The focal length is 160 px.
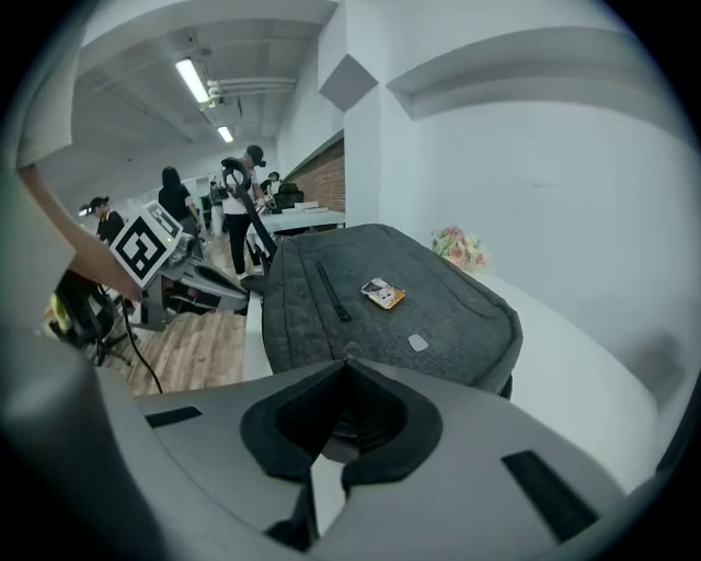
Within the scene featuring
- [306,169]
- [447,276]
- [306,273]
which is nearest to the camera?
[447,276]

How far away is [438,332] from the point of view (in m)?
0.183

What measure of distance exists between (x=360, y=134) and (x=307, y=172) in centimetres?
195.2

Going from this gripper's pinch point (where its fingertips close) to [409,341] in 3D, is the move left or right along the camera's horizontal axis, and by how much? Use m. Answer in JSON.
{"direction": "right", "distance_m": 0.076}

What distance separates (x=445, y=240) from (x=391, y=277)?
209 millimetres

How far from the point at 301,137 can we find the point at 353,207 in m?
1.815

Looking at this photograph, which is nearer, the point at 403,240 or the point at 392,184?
the point at 403,240

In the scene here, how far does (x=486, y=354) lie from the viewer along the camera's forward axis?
130 millimetres

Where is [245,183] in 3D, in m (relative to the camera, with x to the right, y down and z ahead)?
(-0.430, -0.394, 0.567)

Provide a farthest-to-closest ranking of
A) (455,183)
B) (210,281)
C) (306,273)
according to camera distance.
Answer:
(455,183), (306,273), (210,281)

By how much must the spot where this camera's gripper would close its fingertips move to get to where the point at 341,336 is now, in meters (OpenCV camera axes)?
(-0.002, 0.014, 0.076)

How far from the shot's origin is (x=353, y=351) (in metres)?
0.164

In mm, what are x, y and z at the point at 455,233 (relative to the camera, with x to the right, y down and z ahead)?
(264, -111, 365)

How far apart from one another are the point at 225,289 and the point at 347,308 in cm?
17.7

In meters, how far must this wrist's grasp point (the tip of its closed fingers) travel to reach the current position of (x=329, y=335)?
0.076

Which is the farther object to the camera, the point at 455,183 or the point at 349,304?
the point at 455,183

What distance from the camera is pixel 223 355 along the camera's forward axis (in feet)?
3.087

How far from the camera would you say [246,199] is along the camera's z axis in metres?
0.561

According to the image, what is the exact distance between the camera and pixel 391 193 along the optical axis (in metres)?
0.736

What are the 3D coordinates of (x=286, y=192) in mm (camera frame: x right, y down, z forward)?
(-1038, -1419, 2458)

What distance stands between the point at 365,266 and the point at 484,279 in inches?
12.50

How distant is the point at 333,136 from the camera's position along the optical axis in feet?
3.611

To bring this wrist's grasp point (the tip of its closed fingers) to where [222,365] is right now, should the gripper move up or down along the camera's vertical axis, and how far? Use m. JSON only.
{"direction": "down", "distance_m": 0.531}

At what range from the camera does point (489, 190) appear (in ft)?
1.438

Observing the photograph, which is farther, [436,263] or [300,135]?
[300,135]

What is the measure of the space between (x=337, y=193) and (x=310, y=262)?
149.3 centimetres

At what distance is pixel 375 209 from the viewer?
78.5cm
